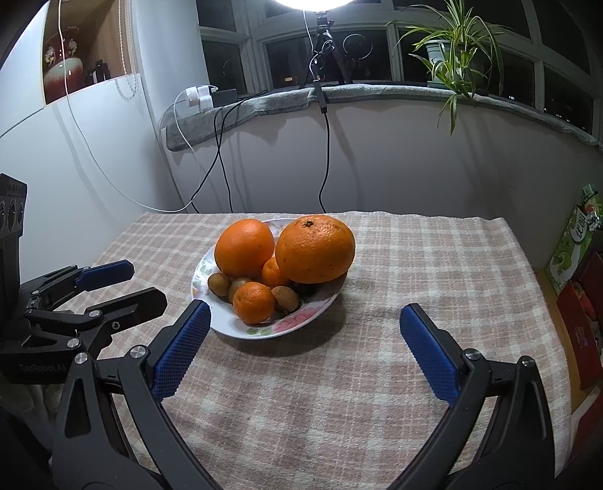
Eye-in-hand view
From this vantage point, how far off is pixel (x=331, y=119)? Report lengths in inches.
16.4 in.
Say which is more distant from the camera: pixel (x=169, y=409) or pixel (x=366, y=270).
Pixel (x=366, y=270).
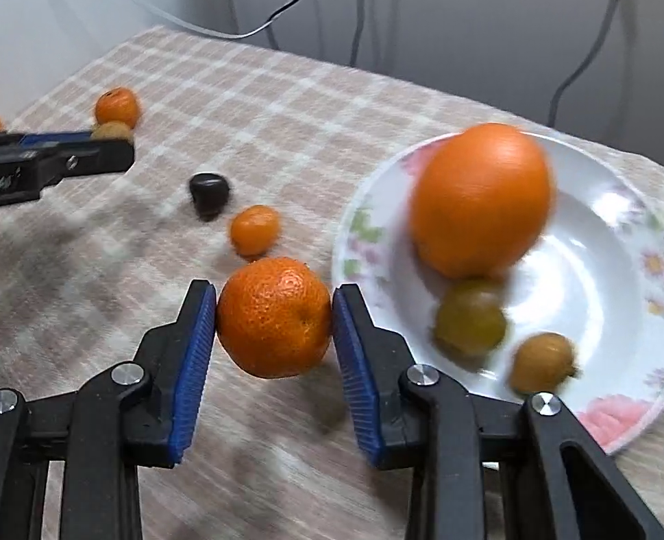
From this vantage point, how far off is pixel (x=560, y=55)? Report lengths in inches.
13.9 in.
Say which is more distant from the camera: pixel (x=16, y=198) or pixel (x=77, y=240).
Pixel (x=77, y=240).
